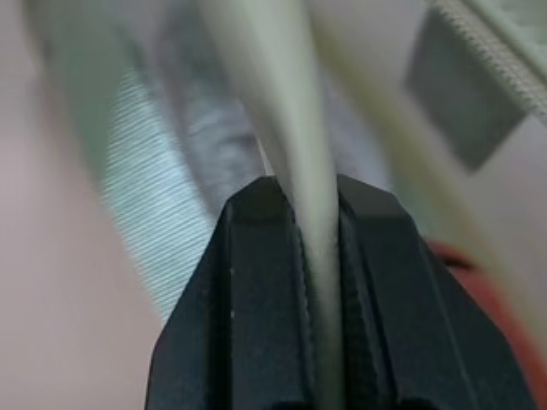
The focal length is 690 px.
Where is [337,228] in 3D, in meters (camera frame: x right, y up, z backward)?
(0.007, -0.002, -0.078)

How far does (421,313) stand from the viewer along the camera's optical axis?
69 millimetres

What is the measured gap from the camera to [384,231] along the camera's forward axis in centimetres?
7.6

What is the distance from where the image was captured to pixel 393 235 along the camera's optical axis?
0.08 m

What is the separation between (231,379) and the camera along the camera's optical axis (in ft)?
0.21

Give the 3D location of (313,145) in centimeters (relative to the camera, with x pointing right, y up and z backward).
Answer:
(0.5, 0.7, -8.1)

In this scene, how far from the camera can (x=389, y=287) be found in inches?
2.78

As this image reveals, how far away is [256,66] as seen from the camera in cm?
8.1

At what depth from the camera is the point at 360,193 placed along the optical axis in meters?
0.08

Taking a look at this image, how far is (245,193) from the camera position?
81mm

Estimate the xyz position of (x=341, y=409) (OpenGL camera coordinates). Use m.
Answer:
(0.007, -0.022, -0.076)

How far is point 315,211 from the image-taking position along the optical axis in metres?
0.08
